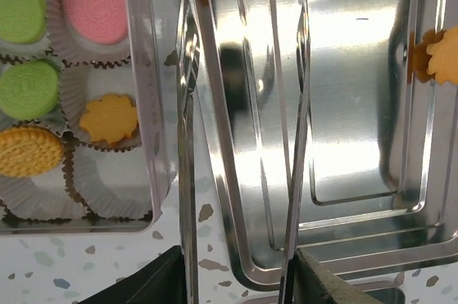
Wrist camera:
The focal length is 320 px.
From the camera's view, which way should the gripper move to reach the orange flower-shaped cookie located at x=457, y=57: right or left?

right

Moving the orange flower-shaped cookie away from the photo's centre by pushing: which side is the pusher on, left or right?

left

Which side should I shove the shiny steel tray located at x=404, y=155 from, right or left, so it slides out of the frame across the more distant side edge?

right

